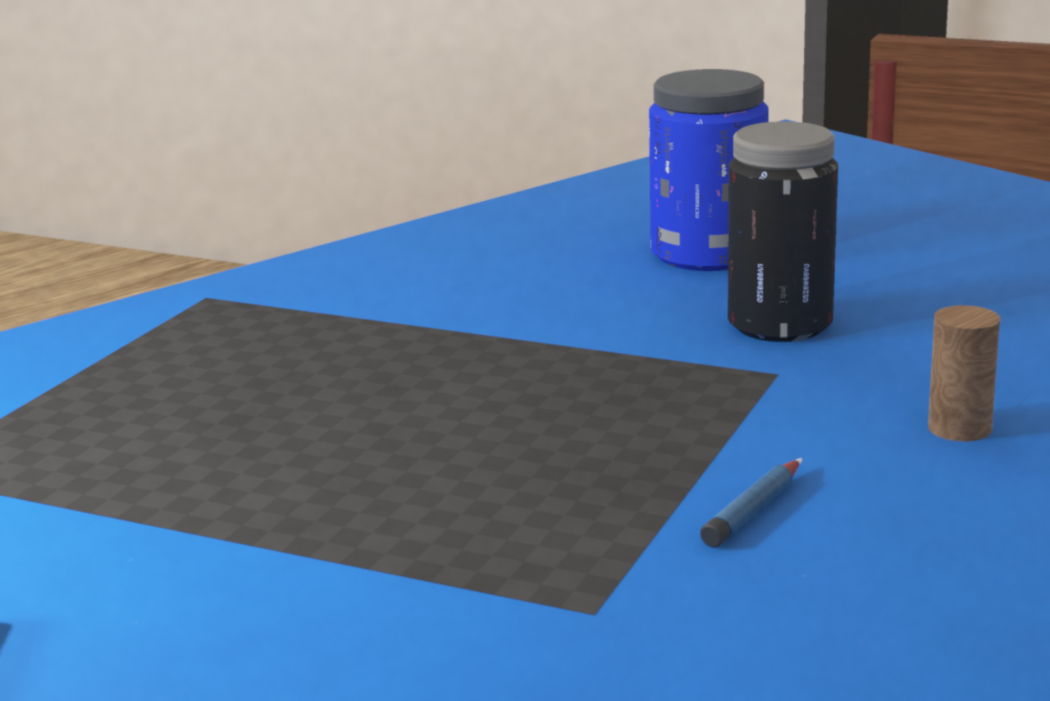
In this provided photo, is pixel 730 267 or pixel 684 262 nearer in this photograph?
pixel 730 267

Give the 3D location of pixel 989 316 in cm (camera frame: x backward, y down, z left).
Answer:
(-91.4, -1.9, -25.4)

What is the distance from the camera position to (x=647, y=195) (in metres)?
1.37

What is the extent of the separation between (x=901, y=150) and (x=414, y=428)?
66.7 cm

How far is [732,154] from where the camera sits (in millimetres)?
1158

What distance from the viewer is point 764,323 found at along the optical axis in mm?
1060

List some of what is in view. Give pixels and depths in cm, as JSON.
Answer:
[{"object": "marker", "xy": [748, 504], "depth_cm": 84.3}, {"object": "jar", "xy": [696, 161], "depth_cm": 116.0}]

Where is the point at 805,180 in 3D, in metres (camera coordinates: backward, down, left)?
(-1.022, -0.104, -0.172)

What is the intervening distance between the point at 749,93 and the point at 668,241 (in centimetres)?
12.0

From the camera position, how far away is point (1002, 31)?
3.03 meters

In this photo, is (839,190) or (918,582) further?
(839,190)

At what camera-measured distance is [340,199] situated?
380.8 cm

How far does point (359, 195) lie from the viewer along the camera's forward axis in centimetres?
378.0

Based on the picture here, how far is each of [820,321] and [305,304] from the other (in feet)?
1.17

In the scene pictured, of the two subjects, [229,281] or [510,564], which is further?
[229,281]

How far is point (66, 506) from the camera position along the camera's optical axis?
0.89 m

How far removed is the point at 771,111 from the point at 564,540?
2544 mm

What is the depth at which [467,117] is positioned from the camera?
3.58 metres
